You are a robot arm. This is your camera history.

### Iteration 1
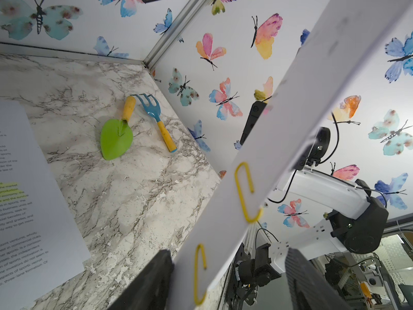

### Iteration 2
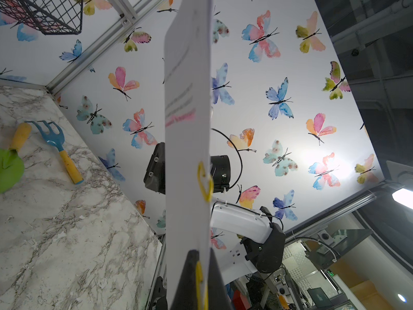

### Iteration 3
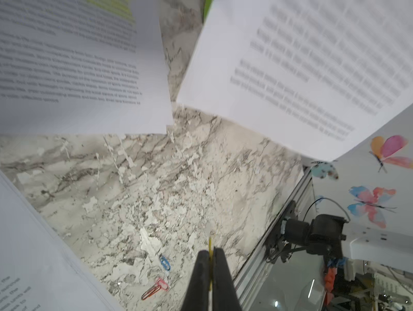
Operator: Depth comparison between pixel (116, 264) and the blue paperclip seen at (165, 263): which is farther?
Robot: the blue paperclip seen at (165, 263)
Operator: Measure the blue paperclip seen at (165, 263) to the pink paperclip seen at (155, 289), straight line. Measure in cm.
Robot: 3.3 centimetres
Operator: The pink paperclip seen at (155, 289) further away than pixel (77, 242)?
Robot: yep
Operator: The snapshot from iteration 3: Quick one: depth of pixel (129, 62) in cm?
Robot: 23.3 centimetres
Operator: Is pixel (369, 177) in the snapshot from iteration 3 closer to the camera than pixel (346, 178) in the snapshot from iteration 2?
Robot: yep
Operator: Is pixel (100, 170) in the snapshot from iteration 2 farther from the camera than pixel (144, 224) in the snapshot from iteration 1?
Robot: yep
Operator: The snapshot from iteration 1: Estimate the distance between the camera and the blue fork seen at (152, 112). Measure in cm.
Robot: 59.0 centimetres
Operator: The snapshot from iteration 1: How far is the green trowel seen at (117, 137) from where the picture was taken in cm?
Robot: 45.0 centimetres
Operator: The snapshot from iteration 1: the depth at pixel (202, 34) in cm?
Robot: 66.2 centimetres
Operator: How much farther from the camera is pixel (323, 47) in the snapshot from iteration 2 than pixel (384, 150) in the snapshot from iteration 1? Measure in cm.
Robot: 12.8 centimetres
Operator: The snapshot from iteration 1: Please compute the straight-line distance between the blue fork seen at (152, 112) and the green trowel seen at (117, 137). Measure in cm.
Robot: 17.0 centimetres
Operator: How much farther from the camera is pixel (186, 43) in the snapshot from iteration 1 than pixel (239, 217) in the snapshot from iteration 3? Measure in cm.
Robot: 30.3 centimetres
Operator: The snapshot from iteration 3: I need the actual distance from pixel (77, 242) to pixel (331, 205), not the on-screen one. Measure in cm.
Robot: 84.0 centimetres
